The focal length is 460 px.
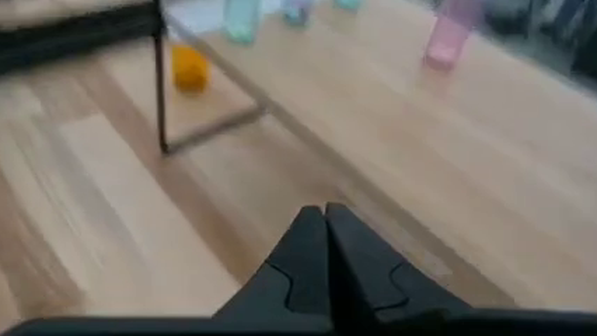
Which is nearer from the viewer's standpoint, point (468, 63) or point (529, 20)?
point (468, 63)

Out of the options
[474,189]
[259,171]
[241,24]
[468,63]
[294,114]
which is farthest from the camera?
[259,171]

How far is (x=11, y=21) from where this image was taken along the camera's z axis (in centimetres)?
52.7

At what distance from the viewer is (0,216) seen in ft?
1.12

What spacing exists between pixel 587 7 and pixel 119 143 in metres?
2.91

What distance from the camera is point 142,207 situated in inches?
14.59

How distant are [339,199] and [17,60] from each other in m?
0.37

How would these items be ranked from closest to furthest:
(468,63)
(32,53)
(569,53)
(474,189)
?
(474,189) → (468,63) → (32,53) → (569,53)

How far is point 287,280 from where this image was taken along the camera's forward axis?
0.224ft

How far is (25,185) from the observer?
36.5 cm

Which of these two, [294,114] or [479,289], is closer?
[479,289]

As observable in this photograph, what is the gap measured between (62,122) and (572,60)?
2741mm

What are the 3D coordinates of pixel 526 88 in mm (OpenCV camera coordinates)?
(152, -53, 308)

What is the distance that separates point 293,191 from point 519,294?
0.791 feet

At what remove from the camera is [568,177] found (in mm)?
248

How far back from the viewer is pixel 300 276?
7.0 centimetres

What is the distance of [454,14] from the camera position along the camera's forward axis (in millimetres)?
292

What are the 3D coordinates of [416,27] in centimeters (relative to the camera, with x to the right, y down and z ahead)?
(9.1, -10.9, 35.2)

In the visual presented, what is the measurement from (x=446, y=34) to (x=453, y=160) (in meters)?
0.11

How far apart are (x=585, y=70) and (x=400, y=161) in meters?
2.71

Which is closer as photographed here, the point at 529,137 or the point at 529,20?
the point at 529,137

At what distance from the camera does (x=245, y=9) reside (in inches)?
11.03

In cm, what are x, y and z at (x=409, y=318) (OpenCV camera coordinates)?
(1.4, 1.9, 5.8)
